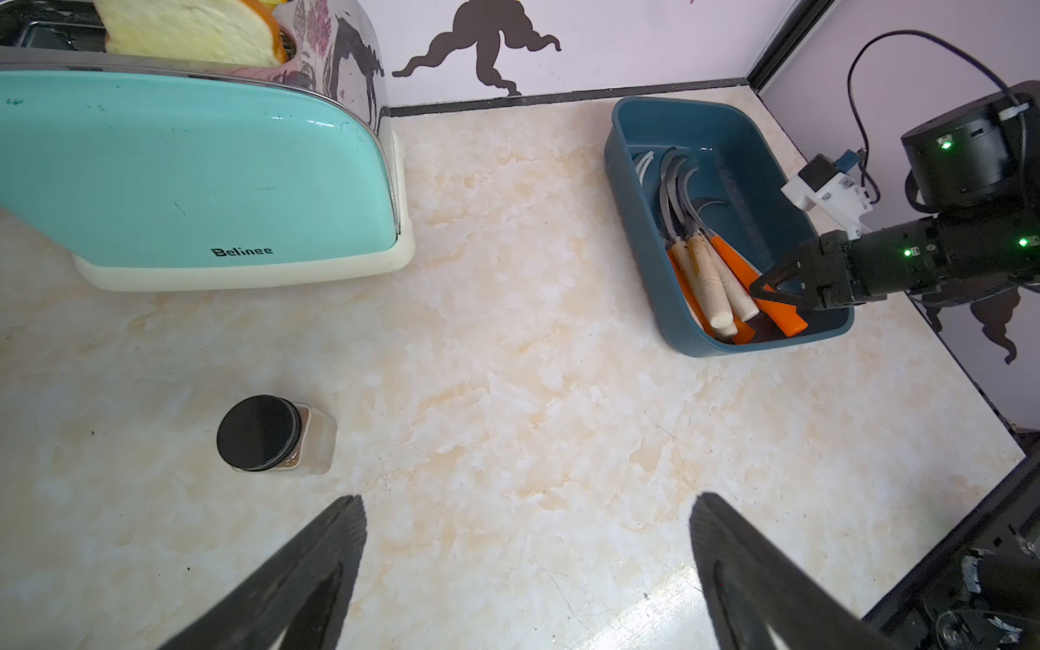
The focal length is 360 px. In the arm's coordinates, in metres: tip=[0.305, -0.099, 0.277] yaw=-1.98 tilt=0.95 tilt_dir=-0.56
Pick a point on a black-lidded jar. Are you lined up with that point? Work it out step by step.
Black-lidded jar: pixel (261, 433)
Spot straight below the gripper: (465, 508)
Gap right in the image ≈ -0.133 m
Gap up in the image ≈ 0.040 m
Image right, in the arm's axes = (cos(yaw), sin(yaw)) = (cos(-1.98), sin(-1.98)) = (-0.398, -0.917)
Image up, in the arm's axes = (-sin(yaw), cos(yaw)) = (0.917, -0.398)
Move = gap right * image right + gap up * image up = -0.133 * (-0.398, -0.917) + 0.040 * (0.917, -0.398) = (0.090, 0.106) m
Target = tip + move = (0.305, -0.099) + (0.090, 0.106) = (0.395, 0.007) m
Distance to move = sqrt(0.090^2 + 0.106^2) = 0.139 m
Lined up (within 0.02 m)? 0.139 >= 0.02, so no
